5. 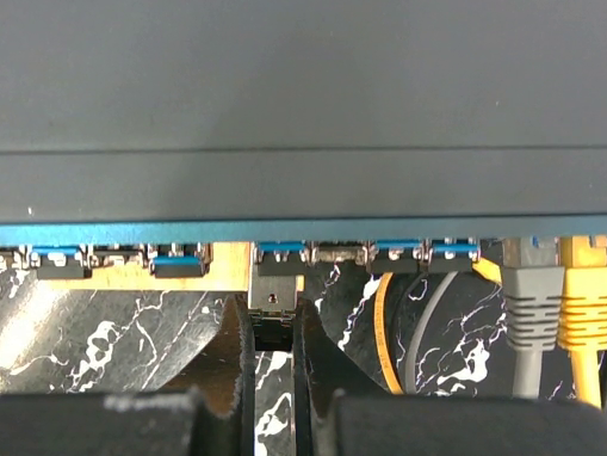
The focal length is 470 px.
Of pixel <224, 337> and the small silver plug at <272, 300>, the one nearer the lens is pixel <224, 337>.
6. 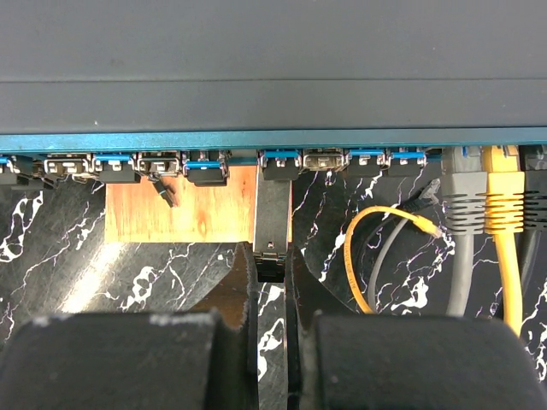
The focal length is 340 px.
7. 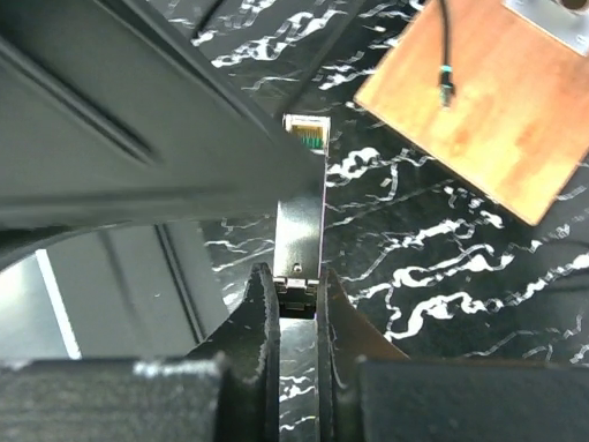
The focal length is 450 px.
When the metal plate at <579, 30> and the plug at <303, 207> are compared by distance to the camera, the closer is the plug.
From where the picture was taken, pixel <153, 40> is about 3.6 inches away.
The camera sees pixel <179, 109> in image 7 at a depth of 3.7 inches.
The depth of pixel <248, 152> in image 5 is 4.1 inches.
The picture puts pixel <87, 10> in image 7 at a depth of 3.5 inches.
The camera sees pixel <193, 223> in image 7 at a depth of 18.8 inches.
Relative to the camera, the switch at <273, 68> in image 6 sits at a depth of 4.1 inches.
